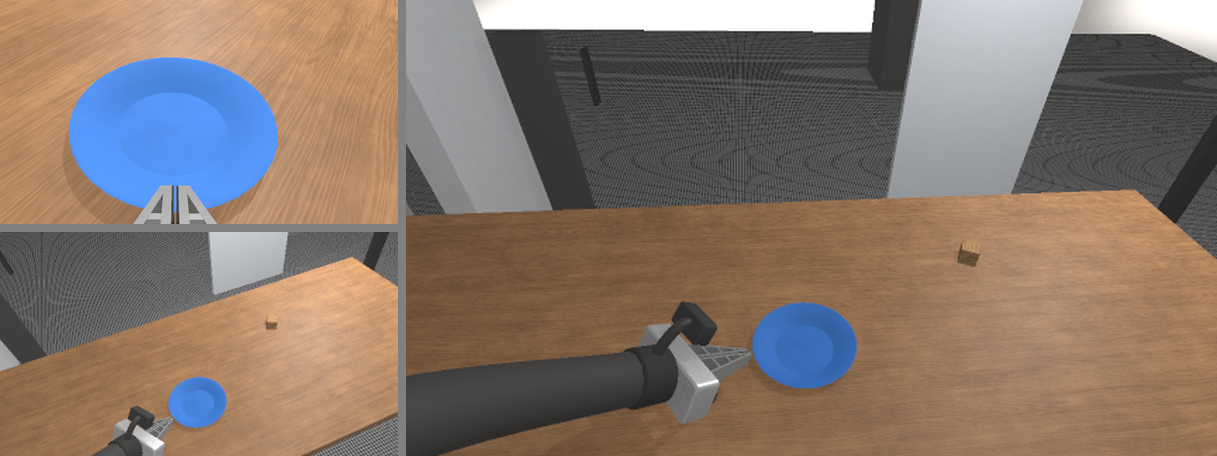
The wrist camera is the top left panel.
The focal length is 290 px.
Is the gripper pointing at the plate tightly enough, meaning within 1 inch?
(a) Yes
(b) No

a

how far do I still have to push forward to be even with the plate
(a) 5 inches
(b) 3 inches

a

